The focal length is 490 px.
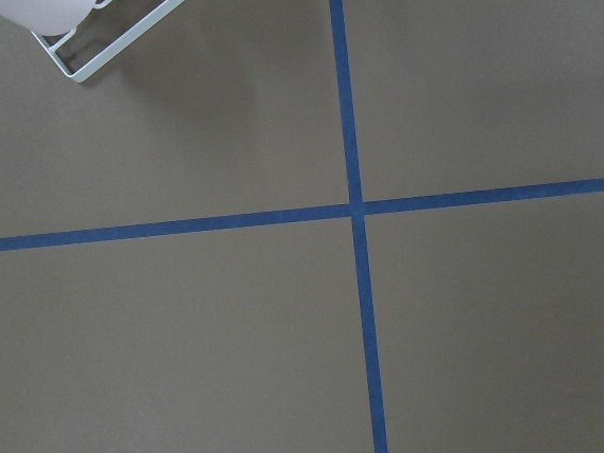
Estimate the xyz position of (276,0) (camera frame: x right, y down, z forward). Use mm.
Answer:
(-19, -168, 364)

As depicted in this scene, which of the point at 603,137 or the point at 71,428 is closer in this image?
the point at 603,137

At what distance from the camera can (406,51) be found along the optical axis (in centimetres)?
35.8

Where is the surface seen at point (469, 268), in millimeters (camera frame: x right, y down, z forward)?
(121, 30, 356)

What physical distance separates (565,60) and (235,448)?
1.221 ft

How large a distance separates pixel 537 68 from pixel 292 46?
0.179m

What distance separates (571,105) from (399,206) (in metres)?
0.144

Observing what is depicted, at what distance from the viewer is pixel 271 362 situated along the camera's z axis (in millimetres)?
365

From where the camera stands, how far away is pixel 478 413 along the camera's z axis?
35.6cm

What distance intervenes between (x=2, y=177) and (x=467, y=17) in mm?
367

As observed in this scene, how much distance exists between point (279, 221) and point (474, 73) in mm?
178

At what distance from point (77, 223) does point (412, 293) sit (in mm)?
255

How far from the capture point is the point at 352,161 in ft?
1.184

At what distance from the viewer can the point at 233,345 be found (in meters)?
0.367

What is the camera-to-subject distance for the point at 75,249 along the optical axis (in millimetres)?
373

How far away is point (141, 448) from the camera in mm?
372

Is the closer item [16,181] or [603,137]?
[603,137]

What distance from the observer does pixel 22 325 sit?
0.376m

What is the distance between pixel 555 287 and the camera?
35.3 centimetres

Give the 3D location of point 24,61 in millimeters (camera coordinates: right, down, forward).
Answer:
(-211, -125, 375)
